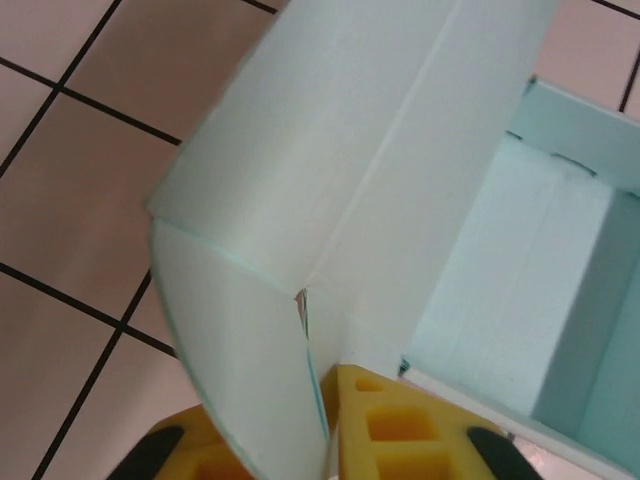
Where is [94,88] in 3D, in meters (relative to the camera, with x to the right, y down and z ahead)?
(-0.128, -0.088, 0.223)

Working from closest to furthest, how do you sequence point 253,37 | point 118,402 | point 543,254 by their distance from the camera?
1. point 118,402
2. point 543,254
3. point 253,37

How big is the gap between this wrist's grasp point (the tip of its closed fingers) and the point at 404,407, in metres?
0.027

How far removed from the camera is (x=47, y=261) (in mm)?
204

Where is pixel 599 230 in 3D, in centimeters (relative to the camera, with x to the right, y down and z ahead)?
(15.6, -0.7, 21.7)

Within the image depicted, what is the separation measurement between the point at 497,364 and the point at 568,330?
0.141 ft

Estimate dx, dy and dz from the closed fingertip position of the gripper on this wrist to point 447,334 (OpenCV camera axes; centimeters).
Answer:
(6.5, 1.3, 11.0)

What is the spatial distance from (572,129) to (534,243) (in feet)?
0.201

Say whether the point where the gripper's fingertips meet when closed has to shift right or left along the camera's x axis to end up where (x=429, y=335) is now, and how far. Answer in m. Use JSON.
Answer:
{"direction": "right", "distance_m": 0.056}

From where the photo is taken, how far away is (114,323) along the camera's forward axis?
19.9 cm

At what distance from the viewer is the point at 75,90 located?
0.223 metres

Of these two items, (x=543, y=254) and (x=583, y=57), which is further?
(x=583, y=57)

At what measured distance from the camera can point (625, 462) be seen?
0.178m

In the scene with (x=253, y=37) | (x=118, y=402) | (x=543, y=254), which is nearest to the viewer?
(x=118, y=402)

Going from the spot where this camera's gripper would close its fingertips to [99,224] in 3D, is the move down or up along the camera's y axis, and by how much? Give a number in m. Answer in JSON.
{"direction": "up", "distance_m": 0.044}

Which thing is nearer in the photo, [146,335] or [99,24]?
[146,335]

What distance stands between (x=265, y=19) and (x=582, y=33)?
19.6 cm

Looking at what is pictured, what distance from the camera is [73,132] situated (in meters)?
0.218

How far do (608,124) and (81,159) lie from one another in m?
0.272

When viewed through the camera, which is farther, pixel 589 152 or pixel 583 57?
pixel 583 57

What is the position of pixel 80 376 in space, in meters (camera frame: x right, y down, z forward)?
(-0.118, 0.066, 0.194)

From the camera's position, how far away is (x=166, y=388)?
195 millimetres

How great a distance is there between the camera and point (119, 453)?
0.188 m

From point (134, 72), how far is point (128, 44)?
0.062 feet

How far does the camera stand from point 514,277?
0.690ft

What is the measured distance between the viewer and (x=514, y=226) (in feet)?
0.708

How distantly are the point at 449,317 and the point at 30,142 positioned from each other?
0.246 meters
